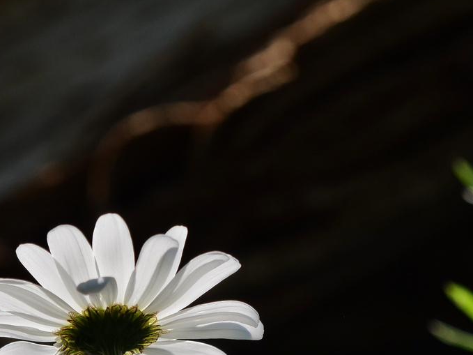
> Depth estimate for the white daisy flower near (104,317), please.
Approx. 7.7 inches.
